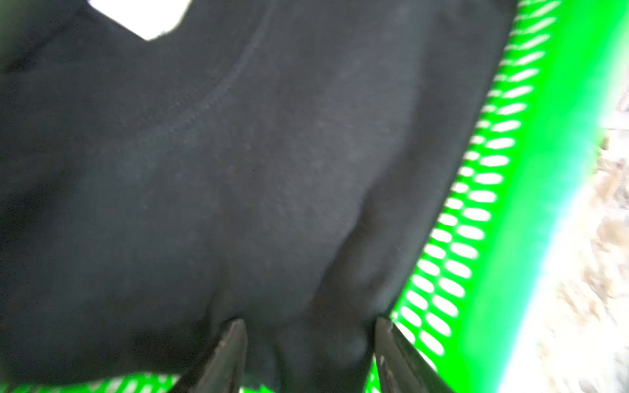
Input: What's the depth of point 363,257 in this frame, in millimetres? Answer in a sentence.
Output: Relative to the camera, point 363,257 sits at a depth of 97 millimetres.
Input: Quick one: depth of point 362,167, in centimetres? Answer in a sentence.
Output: Measured from the camera, point 362,167 is 9.7 centimetres away.
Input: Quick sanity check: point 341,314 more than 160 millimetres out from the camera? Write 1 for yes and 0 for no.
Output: 0
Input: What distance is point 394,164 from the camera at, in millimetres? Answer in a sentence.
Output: The estimated depth of point 394,164 from the camera is 99 millimetres.
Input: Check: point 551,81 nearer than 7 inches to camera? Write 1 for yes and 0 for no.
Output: 1
